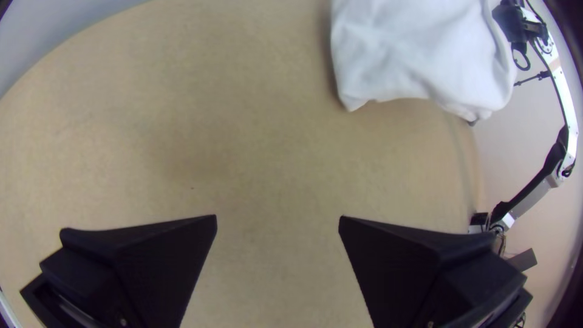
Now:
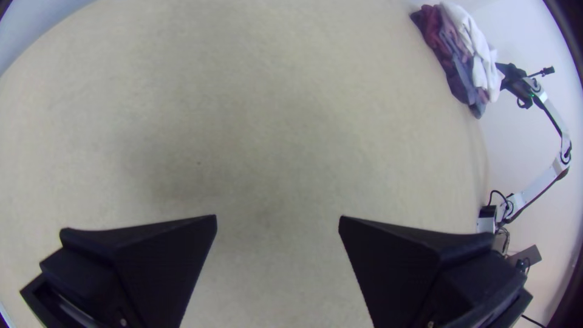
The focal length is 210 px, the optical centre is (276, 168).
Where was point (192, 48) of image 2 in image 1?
[183, 80]
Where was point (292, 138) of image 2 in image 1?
[274, 163]
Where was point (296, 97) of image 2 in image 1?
[279, 124]
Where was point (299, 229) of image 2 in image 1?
[280, 244]
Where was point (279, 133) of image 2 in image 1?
[262, 160]
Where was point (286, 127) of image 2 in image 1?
[269, 154]
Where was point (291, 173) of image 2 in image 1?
[273, 195]
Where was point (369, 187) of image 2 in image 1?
[348, 204]
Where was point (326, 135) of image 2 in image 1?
[307, 158]
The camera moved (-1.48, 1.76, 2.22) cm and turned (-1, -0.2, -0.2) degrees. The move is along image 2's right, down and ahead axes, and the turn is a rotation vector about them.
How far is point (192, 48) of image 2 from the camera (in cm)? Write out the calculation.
Match in image 1: (183, 80)
Lens distortion: too large to triangulate
Estimated depth ≈ 15.5 cm
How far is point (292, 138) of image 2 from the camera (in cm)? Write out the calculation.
Match in image 1: (274, 163)
Lens distortion: small
Corrected for the turn = (274, 163) rotated by (1, 0.2, 0.2) degrees = (275, 159)
Parallax in y = 159 - 138 = 21 px
Pixels from centre = 159 - 168 = -9 px
Depth = (focal length × move down - pixels from centre × move ahead) / parallax = (210 × 1.76 - (-9) × 2.22) / 21 = (369.6 - (-19.98)) / 21 = 389.58 / 21 = 18.6 cm
